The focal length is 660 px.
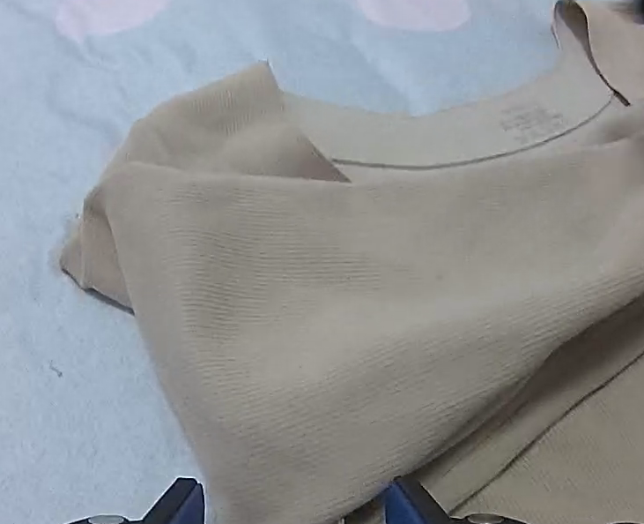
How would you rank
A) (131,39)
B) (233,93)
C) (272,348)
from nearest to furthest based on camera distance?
(272,348) → (233,93) → (131,39)

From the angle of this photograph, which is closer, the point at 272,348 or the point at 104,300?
the point at 272,348

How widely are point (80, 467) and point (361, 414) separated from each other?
0.322 ft

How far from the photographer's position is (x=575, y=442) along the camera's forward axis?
0.668ft

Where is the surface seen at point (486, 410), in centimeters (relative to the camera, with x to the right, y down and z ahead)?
(4.6, 4.0, 17.5)

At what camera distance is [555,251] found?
8.85 inches

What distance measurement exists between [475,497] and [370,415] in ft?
0.166

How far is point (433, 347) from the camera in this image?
0.179 meters

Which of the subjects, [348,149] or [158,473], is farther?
[348,149]

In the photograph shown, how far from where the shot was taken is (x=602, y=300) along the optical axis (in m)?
0.191

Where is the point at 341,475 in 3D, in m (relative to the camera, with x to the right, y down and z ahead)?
(0.005, 0.055, 0.165)

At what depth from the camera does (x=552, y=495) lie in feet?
0.630

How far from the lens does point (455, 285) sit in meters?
0.208

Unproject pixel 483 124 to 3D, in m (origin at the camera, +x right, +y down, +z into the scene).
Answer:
(0.077, -0.066, 0.304)

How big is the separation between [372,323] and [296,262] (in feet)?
0.102

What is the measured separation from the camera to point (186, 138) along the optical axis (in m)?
0.258

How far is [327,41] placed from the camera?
339 mm

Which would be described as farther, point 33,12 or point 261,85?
point 33,12

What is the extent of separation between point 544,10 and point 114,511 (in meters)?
0.367

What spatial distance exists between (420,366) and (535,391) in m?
0.055

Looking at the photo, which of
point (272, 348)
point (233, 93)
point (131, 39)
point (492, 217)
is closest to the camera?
point (272, 348)

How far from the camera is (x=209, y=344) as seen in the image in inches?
7.35

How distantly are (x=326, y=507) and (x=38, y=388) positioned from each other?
0.379 feet
